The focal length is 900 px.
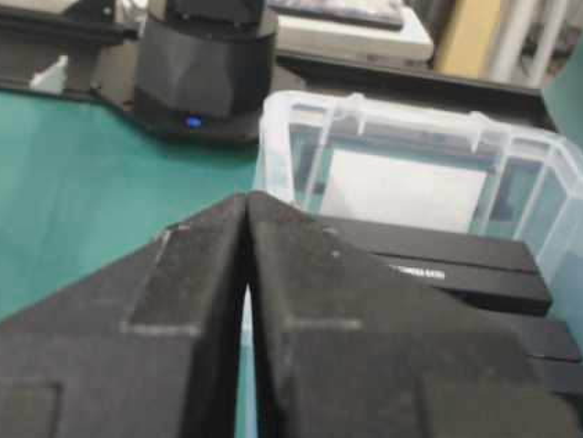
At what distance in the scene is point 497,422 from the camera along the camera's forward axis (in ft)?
0.260

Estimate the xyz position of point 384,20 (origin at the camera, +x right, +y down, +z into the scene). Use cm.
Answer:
(11.7, -25.1, 113.7)

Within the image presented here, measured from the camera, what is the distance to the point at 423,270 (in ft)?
1.598

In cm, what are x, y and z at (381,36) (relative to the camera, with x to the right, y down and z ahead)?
(11.1, -22.6, 111.4)

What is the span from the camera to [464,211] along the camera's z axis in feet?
1.818

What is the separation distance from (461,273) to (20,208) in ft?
1.036

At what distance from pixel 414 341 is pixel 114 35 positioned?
0.807m

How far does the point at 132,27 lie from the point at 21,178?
0.261 meters

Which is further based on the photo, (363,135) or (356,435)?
(363,135)

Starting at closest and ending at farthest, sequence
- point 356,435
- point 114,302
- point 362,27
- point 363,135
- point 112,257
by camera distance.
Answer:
point 356,435
point 114,302
point 363,135
point 112,257
point 362,27

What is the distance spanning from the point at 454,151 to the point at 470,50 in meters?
1.640

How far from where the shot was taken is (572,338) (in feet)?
1.510

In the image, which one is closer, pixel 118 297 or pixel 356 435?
pixel 356 435

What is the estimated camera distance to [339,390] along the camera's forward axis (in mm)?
81

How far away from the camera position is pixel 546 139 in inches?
20.57

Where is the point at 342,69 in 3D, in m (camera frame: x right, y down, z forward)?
(0.051, -0.148, 0.892)

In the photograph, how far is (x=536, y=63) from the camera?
2.554 metres

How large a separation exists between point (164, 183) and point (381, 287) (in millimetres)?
598

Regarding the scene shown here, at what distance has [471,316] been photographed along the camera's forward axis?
9.6 cm

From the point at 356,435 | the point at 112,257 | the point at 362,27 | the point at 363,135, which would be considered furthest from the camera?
the point at 362,27

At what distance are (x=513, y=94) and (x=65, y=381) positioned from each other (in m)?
0.879

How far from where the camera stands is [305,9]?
1116mm

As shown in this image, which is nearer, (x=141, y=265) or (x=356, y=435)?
(x=356, y=435)
